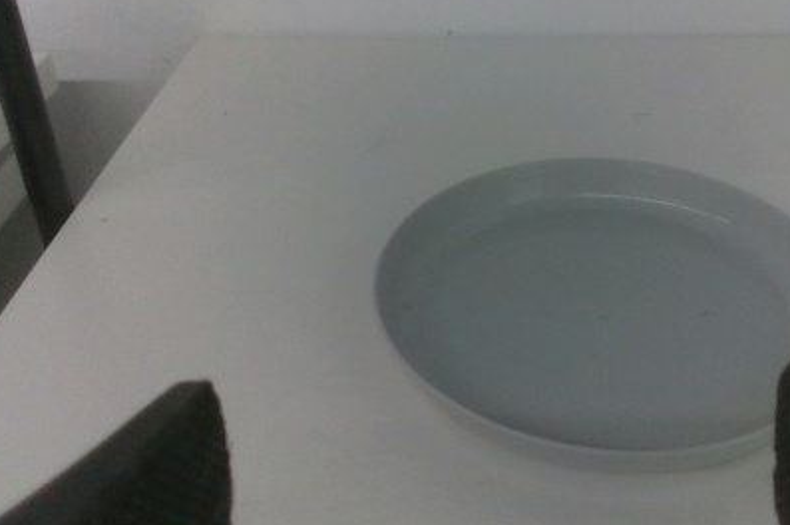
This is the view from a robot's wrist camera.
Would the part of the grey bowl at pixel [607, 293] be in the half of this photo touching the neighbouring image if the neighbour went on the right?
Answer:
yes
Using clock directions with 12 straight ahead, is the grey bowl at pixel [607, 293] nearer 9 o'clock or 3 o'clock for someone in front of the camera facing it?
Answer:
9 o'clock
